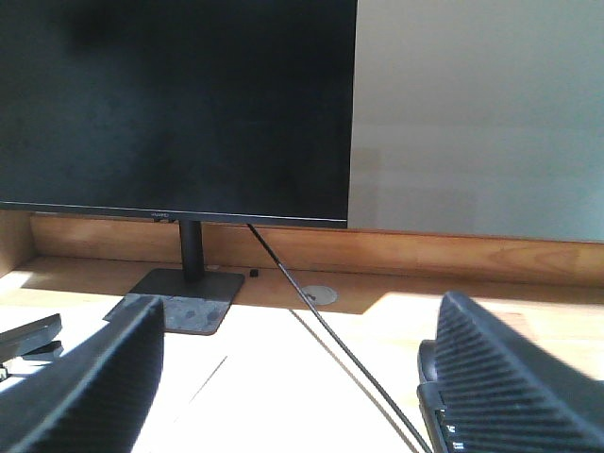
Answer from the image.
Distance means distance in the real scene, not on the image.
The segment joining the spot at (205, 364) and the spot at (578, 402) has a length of 57.8 cm.
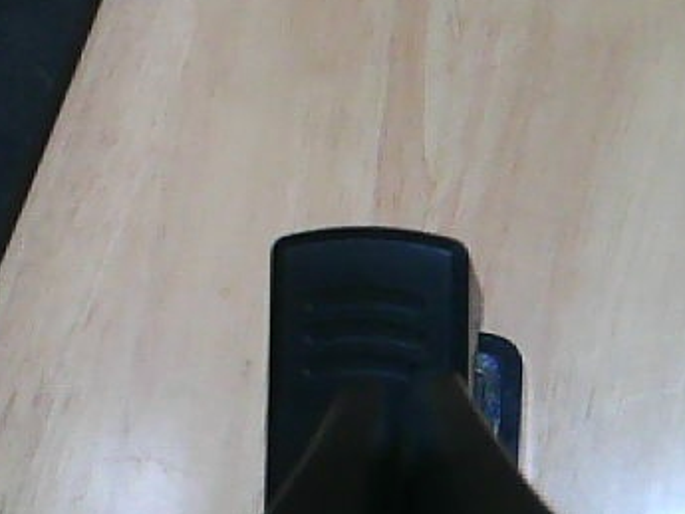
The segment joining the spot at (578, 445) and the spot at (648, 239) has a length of 5.3 cm.
